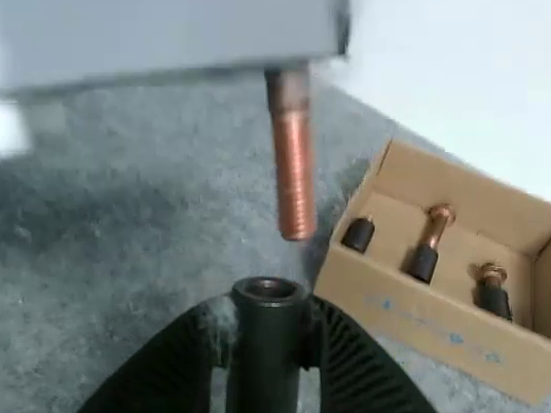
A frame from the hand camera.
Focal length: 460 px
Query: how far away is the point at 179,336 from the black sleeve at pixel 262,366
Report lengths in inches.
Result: Around 0.9 in.
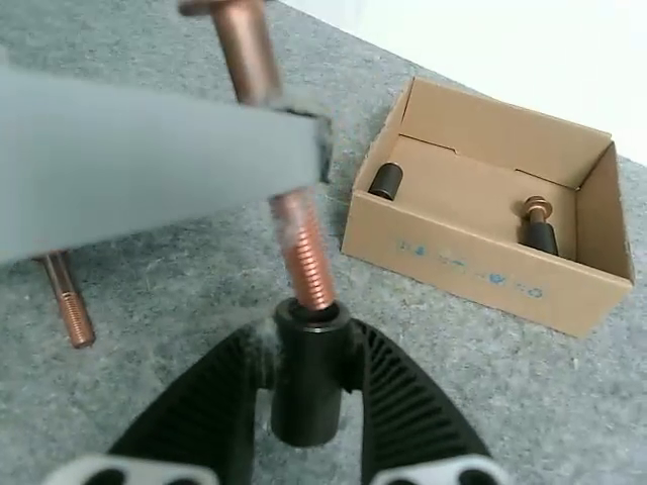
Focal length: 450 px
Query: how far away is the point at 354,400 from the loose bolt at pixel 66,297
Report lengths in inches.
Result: Around 6.1 in.
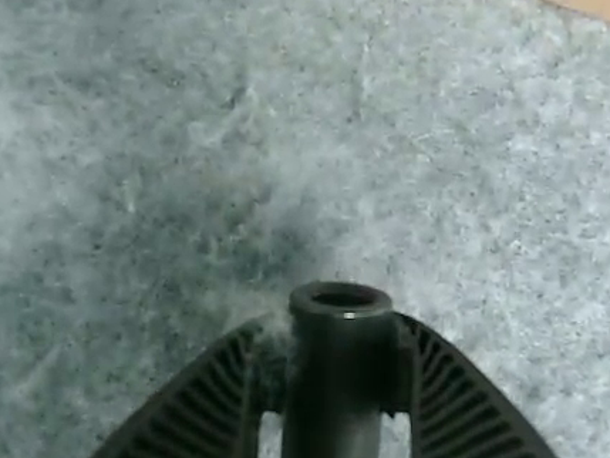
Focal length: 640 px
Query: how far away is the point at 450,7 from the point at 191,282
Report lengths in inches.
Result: Around 5.0 in.
